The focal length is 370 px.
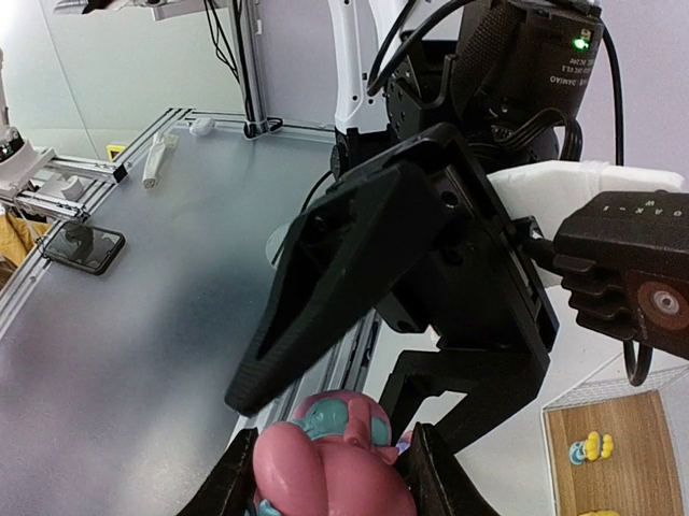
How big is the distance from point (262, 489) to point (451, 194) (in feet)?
0.323

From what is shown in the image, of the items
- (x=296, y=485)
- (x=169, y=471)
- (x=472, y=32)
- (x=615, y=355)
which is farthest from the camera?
(x=615, y=355)

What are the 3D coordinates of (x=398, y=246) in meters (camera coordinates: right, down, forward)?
(0.016, -0.003, 0.095)

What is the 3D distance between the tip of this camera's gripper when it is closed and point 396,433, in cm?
5.4

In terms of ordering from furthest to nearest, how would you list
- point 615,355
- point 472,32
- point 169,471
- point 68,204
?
point 68,204, point 615,355, point 169,471, point 472,32

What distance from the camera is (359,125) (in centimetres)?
39.6

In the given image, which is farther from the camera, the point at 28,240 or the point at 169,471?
the point at 28,240

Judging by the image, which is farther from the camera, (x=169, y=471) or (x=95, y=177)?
(x=95, y=177)

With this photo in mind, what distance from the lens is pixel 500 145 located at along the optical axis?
0.154 m

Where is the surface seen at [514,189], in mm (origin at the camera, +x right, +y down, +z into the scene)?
(59, -23, 113)

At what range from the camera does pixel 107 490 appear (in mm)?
294

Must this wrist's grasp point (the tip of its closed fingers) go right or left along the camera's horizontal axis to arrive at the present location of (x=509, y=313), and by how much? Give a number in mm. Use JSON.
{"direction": "right", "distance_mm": 58}

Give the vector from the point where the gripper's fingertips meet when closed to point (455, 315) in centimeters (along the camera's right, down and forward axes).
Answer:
(4.5, -3.1, 4.0)

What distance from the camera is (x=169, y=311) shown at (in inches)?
17.52

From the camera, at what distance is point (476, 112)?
0.527 feet

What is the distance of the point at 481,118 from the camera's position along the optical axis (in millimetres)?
160

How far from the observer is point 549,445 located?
325 mm

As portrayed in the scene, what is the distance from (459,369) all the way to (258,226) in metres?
0.443

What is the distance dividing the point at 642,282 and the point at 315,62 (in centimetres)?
63.5

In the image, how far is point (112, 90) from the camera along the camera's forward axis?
3.707 ft

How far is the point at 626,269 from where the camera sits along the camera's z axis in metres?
0.066

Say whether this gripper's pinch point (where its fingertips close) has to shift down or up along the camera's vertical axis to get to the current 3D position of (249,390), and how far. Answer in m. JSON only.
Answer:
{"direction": "up", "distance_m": 0.018}

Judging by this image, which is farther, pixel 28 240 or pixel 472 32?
pixel 28 240

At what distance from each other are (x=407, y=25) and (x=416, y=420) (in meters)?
0.361

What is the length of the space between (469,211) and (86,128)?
176.0 centimetres

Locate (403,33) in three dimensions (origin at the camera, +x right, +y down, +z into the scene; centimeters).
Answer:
(4.3, -14.7, 20.8)

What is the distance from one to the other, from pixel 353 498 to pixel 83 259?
0.593 m
